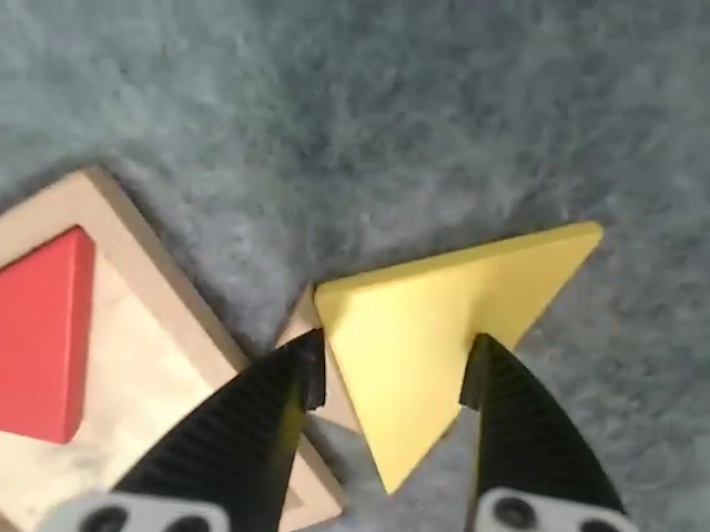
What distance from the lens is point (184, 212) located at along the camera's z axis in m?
0.121

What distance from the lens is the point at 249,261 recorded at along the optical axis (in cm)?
12.6

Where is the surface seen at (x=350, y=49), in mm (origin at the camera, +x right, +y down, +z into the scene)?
(-3, -45, 104)

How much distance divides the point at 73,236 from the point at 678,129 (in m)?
0.137

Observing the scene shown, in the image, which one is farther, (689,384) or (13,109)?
(689,384)

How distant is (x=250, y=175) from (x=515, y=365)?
75 millimetres

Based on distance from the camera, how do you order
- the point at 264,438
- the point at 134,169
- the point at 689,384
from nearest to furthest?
the point at 264,438 → the point at 134,169 → the point at 689,384

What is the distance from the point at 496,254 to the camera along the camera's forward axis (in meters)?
0.119

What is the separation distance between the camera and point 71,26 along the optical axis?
0.338ft

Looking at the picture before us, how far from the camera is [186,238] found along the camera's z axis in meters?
0.124

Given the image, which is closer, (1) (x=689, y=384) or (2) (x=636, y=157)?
(2) (x=636, y=157)

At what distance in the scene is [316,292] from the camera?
12.7 centimetres

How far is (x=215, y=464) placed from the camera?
3.35 inches

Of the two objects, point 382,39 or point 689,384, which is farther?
point 689,384

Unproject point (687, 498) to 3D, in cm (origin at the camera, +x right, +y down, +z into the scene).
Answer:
(10.2, 7.4, 15.8)

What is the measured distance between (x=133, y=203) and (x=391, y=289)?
6.5 cm

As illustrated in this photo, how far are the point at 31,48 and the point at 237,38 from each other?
0.044 metres

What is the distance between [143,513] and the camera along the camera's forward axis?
0.231 feet

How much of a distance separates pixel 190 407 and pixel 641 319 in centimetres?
12.6

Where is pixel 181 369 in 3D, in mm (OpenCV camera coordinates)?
(-51, 29, 140)

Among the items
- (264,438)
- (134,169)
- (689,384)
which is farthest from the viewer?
(689,384)

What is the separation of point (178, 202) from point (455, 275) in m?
0.069

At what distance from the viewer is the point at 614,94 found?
0.106 metres
